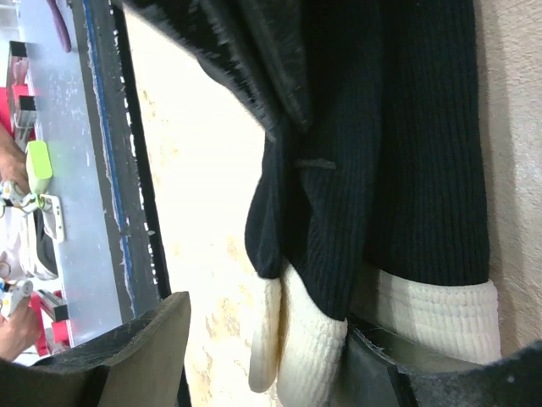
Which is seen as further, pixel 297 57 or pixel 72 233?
pixel 72 233

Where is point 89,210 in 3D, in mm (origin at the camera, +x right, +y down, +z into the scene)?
(-228, 9, 449)

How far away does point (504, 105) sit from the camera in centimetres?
9.6

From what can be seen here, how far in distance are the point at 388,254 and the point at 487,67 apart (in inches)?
2.21

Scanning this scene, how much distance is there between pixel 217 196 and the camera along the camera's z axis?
21.4 centimetres

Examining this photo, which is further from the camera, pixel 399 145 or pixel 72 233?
pixel 72 233

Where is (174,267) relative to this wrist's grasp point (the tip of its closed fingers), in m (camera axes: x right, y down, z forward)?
(-0.064, 0.011, 0.132)

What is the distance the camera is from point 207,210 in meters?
0.225

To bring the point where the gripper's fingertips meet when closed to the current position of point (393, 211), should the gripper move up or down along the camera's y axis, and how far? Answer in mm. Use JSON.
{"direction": "up", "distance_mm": 35}

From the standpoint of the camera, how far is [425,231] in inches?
4.02

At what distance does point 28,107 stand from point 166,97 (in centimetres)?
62.7

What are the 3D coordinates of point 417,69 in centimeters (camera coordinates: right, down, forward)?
(4.0, -3.7, 10.3)

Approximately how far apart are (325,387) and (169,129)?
0.654ft

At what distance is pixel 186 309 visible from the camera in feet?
0.467

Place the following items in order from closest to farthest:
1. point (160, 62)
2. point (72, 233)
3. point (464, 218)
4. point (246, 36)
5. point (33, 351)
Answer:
point (246, 36) → point (464, 218) → point (160, 62) → point (72, 233) → point (33, 351)

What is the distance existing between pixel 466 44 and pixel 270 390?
180 millimetres

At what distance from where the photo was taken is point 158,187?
11.06 inches

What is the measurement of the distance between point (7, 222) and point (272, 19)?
114.6cm

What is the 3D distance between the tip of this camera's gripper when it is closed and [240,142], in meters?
0.082

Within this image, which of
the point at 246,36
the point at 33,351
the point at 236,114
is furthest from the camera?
the point at 33,351

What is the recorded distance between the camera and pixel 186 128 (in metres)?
0.233

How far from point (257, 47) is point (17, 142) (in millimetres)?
1008

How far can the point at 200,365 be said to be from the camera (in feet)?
0.868

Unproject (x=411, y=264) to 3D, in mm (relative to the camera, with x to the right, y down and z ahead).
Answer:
(39, 17, 105)

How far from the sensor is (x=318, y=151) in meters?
0.110

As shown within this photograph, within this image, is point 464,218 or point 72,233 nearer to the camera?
point 464,218

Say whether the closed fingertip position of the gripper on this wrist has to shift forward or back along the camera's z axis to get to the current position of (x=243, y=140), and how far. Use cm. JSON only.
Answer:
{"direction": "forward", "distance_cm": 4.1}
